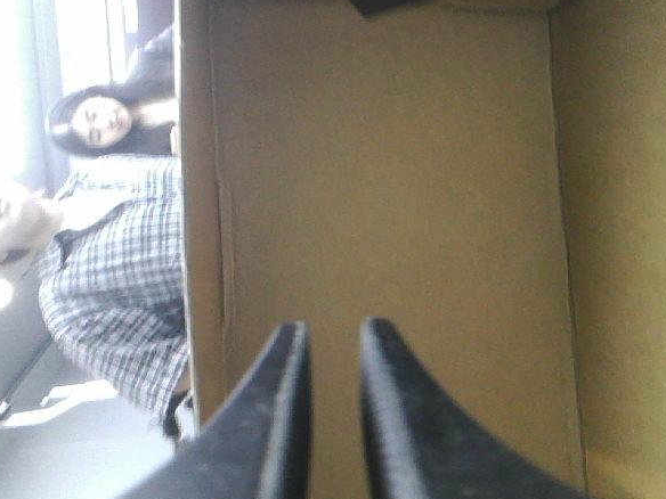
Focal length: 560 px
camera-to-pixel column 147, row 321 distance: 0.896 meters
camera-to-pixel column 54, row 60 distance: 2.873 meters
camera-to-pixel column 260, row 441 distance: 0.076 meters
camera-to-pixel column 75, row 7 distance: 2.832 meters
camera-to-pixel column 398, row 369 distance: 0.094 meters
camera-to-pixel column 405, row 414 distance: 0.082 meters
